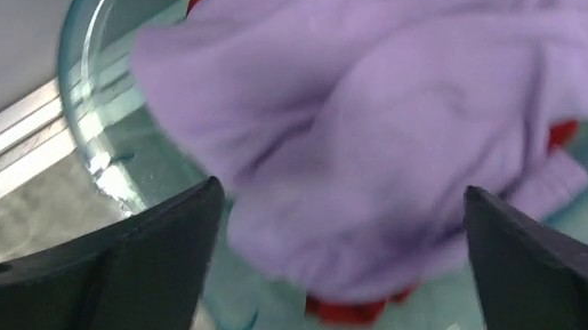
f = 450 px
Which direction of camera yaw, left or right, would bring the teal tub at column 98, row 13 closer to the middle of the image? Left.
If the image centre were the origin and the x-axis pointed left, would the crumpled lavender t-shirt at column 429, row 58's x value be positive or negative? Negative.
